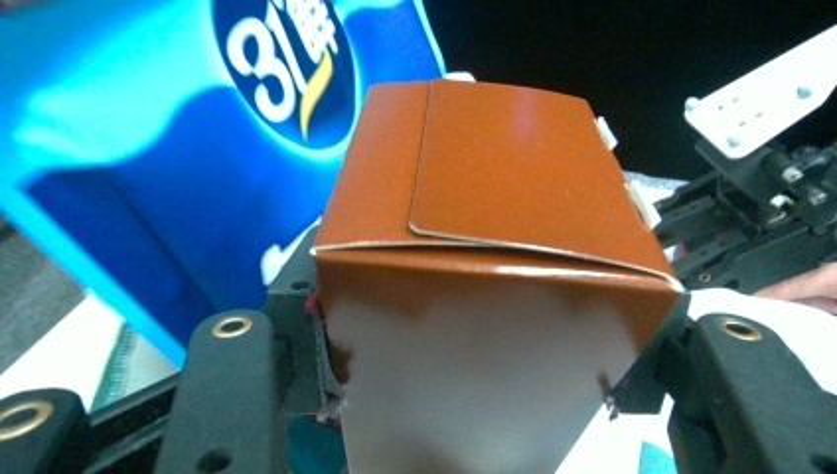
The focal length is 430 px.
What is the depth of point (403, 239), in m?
0.063
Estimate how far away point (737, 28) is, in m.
0.629
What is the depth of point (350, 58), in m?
0.155
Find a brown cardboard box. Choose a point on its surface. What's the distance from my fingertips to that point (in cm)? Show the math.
Where the fingertips would meet: pixel (455, 266), depth ≈ 11.4 cm
Brown cardboard box: pixel (498, 283), depth ≈ 6.3 cm
Forward = object depth - fingertip depth = 6.3 - 11.4 = -5.1 cm
Right of the fingertips ≈ 0.2 cm
Down from the fingertips ≈ -0.1 cm
Straight-line distance = √(forward² + right² + down²) = √((-5.1)² + 0.2² + (-0.1)²) = 5.1 cm
